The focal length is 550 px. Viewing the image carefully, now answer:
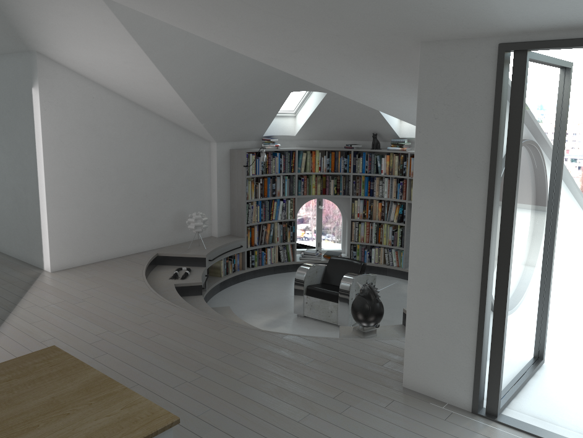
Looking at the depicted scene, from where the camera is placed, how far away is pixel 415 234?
3820 mm

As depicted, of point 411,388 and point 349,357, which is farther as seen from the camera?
point 349,357

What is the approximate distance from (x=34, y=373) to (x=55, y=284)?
13.1 ft

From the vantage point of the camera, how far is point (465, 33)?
3338 mm

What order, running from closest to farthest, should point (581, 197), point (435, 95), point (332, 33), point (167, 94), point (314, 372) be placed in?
point (435, 95)
point (332, 33)
point (314, 372)
point (581, 197)
point (167, 94)

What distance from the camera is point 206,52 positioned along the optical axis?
571 centimetres

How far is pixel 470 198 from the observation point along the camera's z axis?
3.53 metres

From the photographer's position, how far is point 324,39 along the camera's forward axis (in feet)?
12.9

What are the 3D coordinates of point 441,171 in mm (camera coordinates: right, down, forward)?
(992, -318, 3628)

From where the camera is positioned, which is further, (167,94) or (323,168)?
(323,168)

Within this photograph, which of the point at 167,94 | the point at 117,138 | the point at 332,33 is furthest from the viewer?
the point at 117,138

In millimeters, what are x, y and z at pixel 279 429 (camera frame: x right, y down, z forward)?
(-75, 1333, 3526)

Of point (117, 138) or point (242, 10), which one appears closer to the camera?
point (242, 10)

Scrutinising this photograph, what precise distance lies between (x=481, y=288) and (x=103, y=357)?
2.98 metres

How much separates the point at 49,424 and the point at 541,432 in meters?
2.92

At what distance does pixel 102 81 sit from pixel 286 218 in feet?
11.9

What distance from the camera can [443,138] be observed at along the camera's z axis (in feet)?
11.8

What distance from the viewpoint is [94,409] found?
225 centimetres

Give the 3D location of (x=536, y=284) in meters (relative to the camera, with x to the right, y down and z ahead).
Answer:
(5.50, 1.47, 12.35)

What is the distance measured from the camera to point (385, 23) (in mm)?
3487

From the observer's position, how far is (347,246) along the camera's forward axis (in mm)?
9532

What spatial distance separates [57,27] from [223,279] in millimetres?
4267

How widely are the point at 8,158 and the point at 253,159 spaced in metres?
3.37
